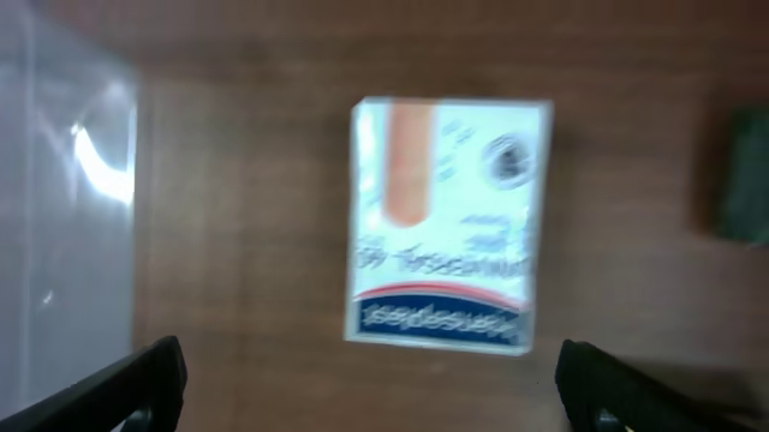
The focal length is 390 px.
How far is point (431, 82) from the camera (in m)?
0.204
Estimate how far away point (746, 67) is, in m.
0.187
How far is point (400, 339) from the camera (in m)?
0.172
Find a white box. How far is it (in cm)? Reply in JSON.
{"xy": [445, 222], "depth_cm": 16.7}
